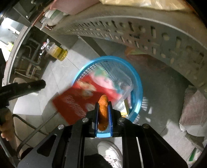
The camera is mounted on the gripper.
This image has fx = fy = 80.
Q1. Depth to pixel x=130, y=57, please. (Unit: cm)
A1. 41.8 cm

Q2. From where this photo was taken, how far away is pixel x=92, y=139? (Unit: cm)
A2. 40.0 cm

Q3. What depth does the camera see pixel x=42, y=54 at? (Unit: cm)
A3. 82.2 cm

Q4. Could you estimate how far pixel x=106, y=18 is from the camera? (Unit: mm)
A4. 75 mm

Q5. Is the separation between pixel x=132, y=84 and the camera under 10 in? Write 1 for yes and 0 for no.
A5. 1

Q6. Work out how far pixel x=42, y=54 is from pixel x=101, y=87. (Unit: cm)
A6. 111.3 cm

